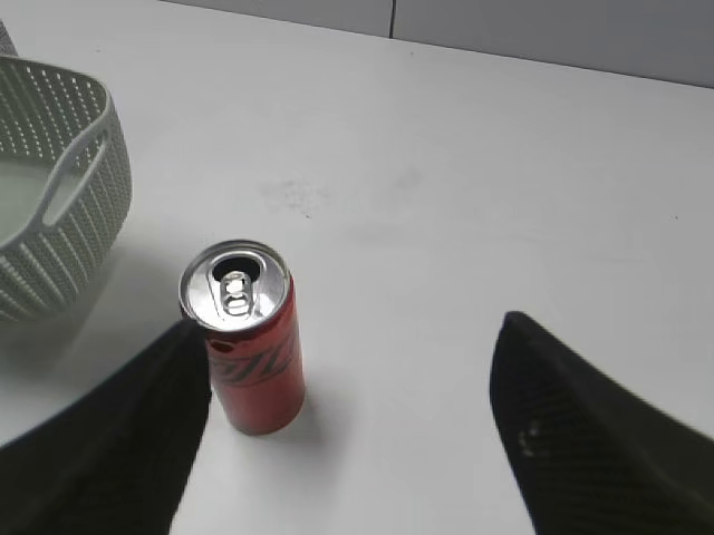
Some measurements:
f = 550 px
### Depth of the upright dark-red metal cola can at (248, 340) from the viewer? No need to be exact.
Around 25 cm

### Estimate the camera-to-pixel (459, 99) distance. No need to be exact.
Around 57 cm

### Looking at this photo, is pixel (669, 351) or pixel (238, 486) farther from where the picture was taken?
Pixel (669, 351)

